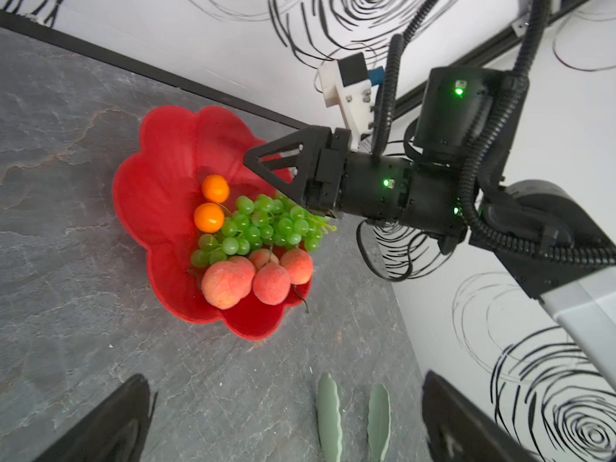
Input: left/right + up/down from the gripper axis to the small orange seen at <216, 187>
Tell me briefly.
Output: Move the gripper 3.1 inches left and 1.4 inches down.
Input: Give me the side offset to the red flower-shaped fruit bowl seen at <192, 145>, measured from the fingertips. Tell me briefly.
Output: Roughly 4.3 inches left.
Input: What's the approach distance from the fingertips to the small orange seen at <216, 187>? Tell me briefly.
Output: I'd say 10.3 inches.
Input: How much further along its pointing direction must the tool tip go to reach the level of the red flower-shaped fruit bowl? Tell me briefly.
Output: Approximately 11.3 inches.
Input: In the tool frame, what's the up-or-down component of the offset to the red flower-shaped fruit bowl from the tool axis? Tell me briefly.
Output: Shift 0.2 inches up to line up.
